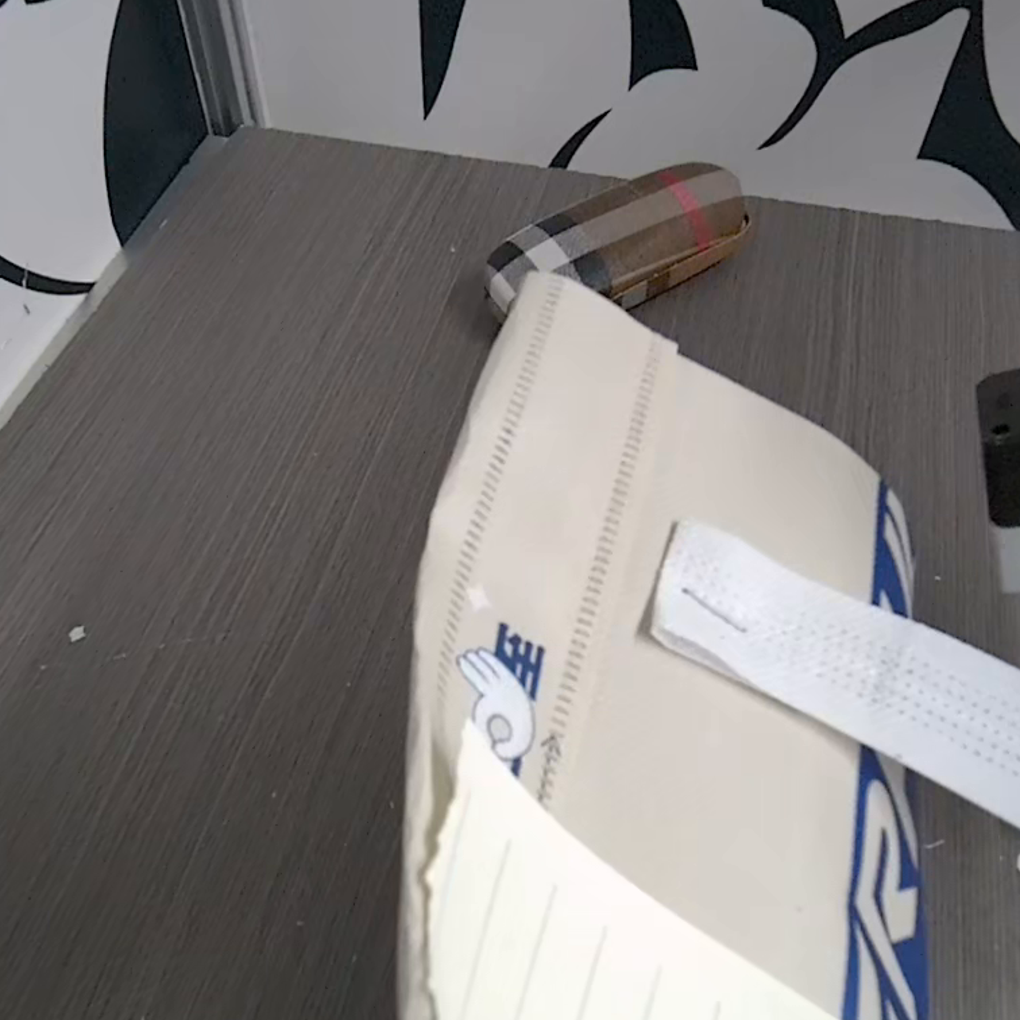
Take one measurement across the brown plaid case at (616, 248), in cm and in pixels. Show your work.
True span ~ 5.9 cm
Edges: (593, 197), (641, 301)
Span in the image = sqrt((641 - 593)**2 + (301 - 197)**2) = 115 px
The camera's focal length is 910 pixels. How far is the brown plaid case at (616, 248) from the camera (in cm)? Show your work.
Distance = focal length * true span / span in the image = 910 * 5.9 / 115 = 46.7 cm
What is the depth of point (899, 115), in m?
0.56
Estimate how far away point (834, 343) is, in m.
0.48
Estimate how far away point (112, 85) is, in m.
0.55
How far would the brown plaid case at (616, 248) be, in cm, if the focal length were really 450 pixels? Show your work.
Distance = focal length * true span / span in the image = 450 * 5.9 / 115 = 23.1 cm
